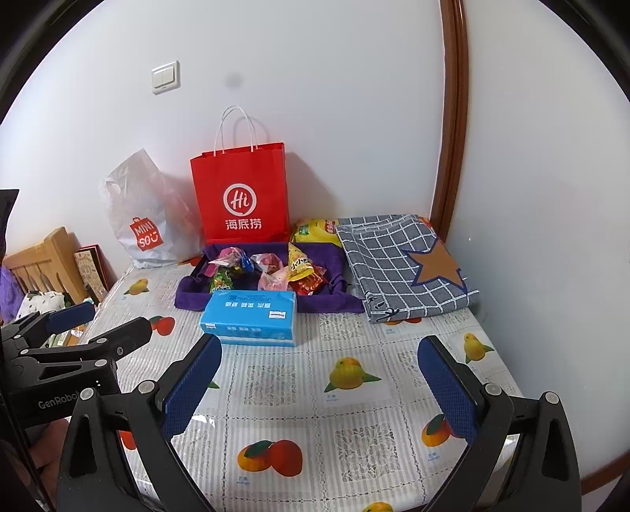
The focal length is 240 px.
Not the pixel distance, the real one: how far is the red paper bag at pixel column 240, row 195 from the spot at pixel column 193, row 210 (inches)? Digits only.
8.8
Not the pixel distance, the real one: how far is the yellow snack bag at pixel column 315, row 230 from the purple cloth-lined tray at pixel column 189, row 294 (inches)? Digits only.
14.2
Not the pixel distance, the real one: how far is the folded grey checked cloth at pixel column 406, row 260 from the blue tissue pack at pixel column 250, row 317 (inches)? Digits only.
15.3
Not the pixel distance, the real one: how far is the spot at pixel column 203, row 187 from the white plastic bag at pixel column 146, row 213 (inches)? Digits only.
6.5
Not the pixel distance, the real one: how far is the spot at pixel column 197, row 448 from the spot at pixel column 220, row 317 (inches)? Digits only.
8.4
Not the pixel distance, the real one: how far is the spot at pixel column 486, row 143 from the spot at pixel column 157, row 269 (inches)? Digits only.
37.0
